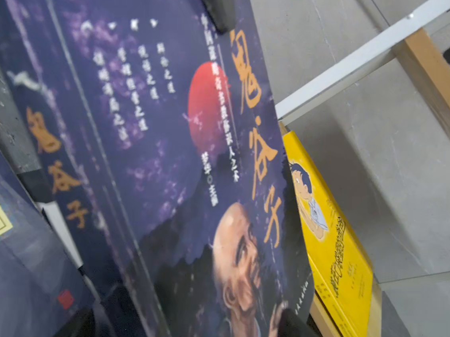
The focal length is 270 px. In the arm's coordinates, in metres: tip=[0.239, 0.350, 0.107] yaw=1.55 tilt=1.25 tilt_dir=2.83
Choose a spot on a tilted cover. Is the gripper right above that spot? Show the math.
Tilted cover: pixel (173, 176)
Going straight down, the gripper lands at: (191, 320)
Offset right in the image ≈ -0.035 m
Offset up in the image ≈ 0.022 m
Image right, in the arm's axes = (cos(yaw), sin(yaw)) = (cos(1.55), sin(1.55)) = (0.021, 1.000)
Image up, in the arm's axes = (-sin(yaw), cos(yaw)) = (-1.000, 0.021)
Move = offset right × image right + offset up × image up = -0.035 × (0.021, 1.000) + 0.022 × (-1.000, 0.021) = (-0.023, -0.035) m
Target = tip + move = (0.239, 0.350) + (-0.023, -0.035) = (0.216, 0.315) m
Length of the move = √((-0.023)² + (-0.035)²) = 0.042 m
Lined up (within 0.02 m)? 0.042 ≥ 0.02, so no
